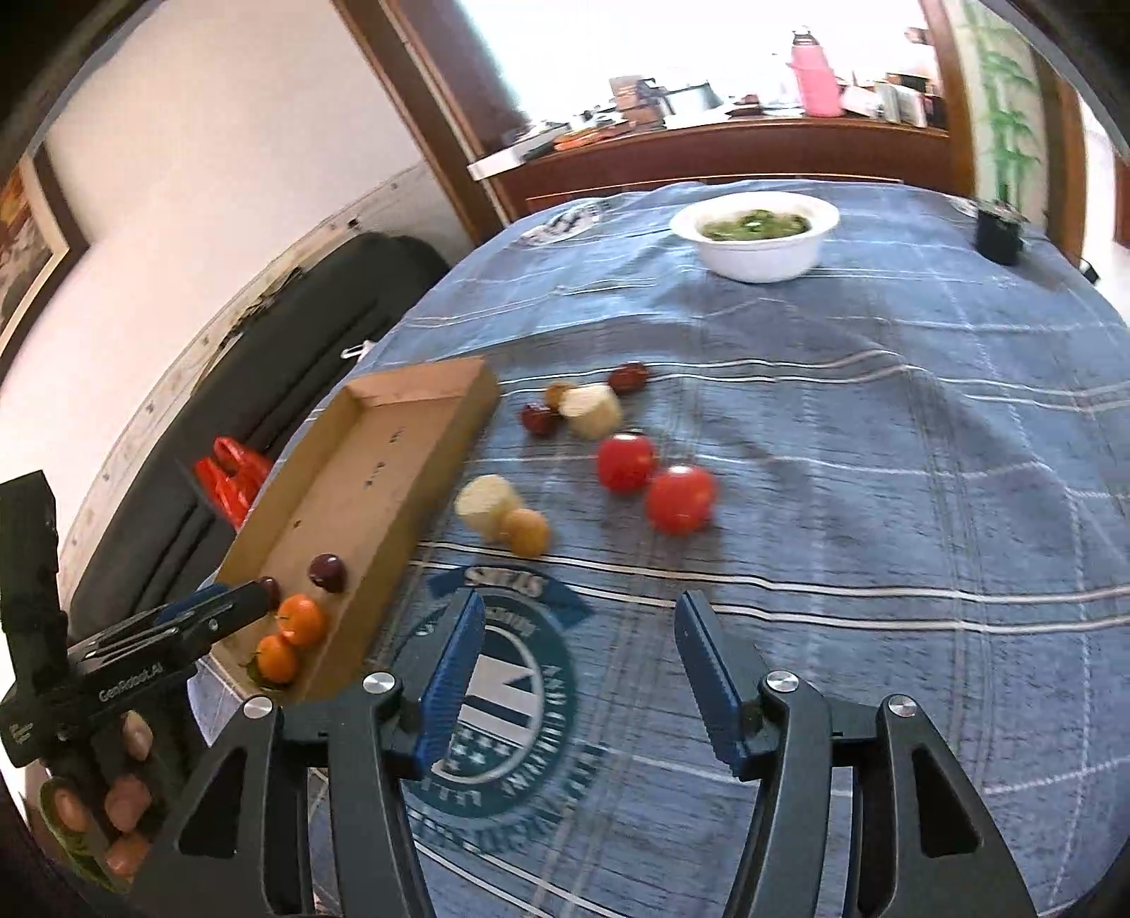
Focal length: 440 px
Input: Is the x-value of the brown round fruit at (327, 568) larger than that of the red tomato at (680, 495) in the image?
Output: no
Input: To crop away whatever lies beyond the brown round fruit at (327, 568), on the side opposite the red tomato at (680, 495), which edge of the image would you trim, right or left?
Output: left
